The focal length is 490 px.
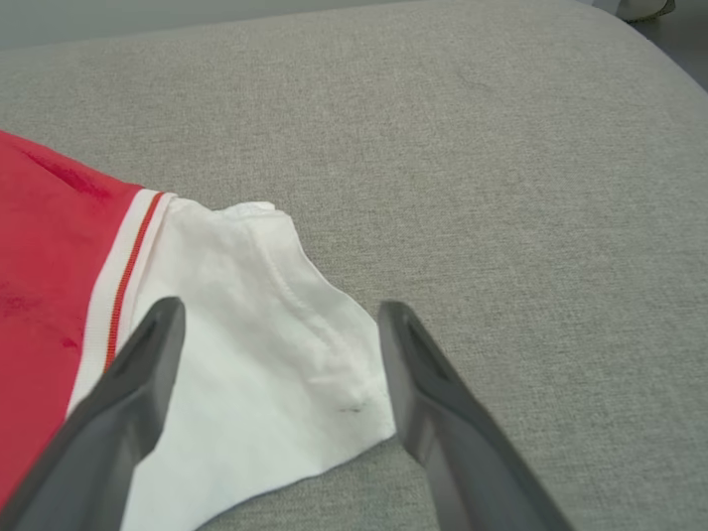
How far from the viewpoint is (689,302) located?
0.723 feet

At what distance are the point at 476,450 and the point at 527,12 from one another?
1.295ft

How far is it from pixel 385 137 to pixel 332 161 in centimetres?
3.5

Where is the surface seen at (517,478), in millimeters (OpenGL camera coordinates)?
(22, -29, -70)

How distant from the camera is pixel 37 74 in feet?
1.01

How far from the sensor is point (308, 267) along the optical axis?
7.02 inches

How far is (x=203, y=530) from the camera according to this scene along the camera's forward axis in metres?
0.15

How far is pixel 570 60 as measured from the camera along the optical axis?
0.34 m

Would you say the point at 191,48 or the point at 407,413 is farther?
the point at 191,48

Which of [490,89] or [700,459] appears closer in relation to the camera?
[700,459]

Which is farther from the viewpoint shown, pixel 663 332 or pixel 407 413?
pixel 663 332

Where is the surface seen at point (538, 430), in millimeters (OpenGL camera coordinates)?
(63, -57, -181)

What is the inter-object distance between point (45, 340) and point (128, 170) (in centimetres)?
10.6

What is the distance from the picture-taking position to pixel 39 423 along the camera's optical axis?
0.16 metres

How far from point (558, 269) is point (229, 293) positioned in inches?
5.50

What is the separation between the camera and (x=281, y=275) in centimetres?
17.6

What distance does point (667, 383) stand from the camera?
0.20 meters

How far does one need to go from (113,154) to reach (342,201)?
0.13 meters

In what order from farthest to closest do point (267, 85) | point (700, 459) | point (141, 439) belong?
point (267, 85), point (700, 459), point (141, 439)

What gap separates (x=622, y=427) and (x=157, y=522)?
161 mm

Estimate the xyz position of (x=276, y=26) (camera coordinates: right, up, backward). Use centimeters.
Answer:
(-5.9, 18.4, -36.8)

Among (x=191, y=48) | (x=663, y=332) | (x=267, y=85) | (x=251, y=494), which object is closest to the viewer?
(x=251, y=494)

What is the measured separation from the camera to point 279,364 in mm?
177
